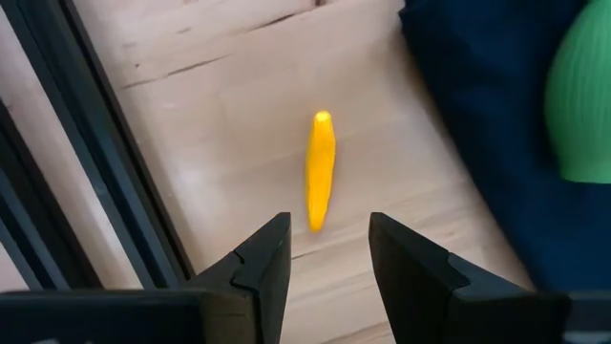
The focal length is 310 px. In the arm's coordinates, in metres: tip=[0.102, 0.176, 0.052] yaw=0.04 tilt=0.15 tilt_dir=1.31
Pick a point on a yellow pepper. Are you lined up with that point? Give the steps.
Yellow pepper: pixel (321, 148)
Where the gripper would land: (321, 186)
Gap right in the image: about 0.000 m
Gap up in the image: about 0.021 m
Image right, in the arm's axes = (cos(yaw), sin(yaw)) = (cos(0.04), sin(0.04)) = (0.999, 0.040)
Image up, in the arm's axes = (-sin(yaw), cos(yaw)) = (-0.040, 0.999)
Move = gap right * image right + gap up * image up = 0.000 * (0.999, 0.040) + 0.021 * (-0.040, 0.999) = (-0.001, 0.021) m
Target = tip + move = (0.102, 0.176) + (-0.001, 0.021) = (0.101, 0.197) m
Distance to move = sqrt((-0.001)^2 + 0.021^2) = 0.021 m
Lined up (within 0.02 m)? 0.021 >= 0.02, so no
